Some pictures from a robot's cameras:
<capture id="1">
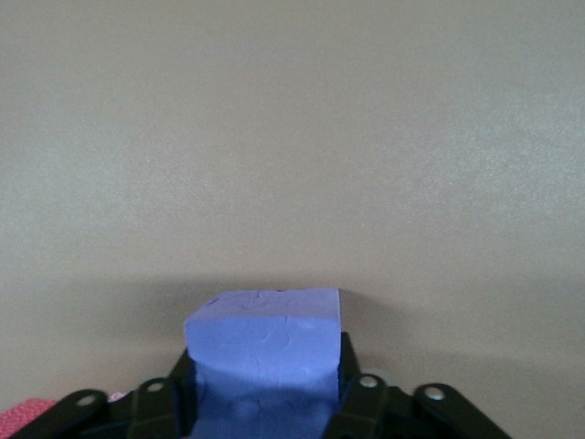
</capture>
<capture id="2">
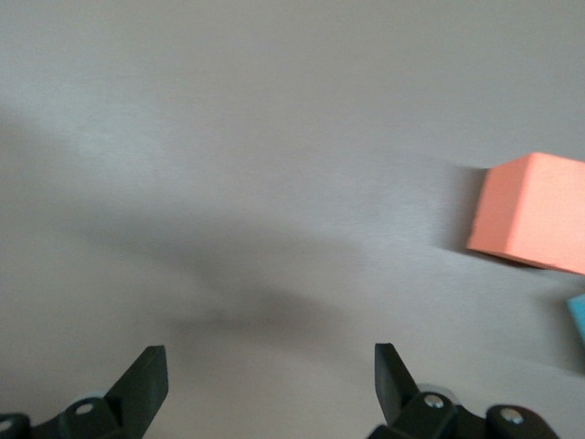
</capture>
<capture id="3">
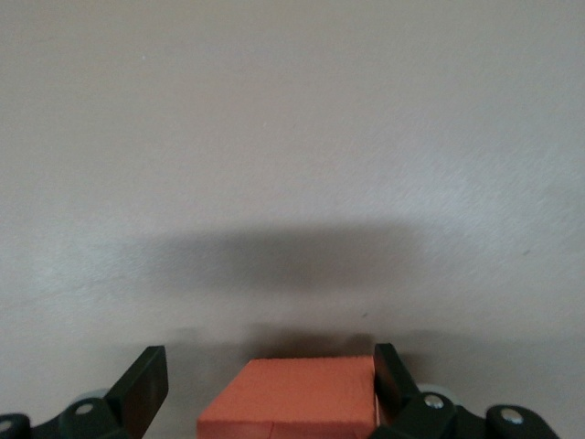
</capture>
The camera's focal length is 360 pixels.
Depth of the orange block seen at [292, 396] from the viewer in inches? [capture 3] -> 5.0 inches
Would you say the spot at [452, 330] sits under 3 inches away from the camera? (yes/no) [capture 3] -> No
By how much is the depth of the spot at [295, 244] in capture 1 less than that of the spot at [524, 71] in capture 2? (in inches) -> 3.0 inches
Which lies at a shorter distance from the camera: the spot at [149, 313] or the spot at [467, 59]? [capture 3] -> The spot at [467, 59]
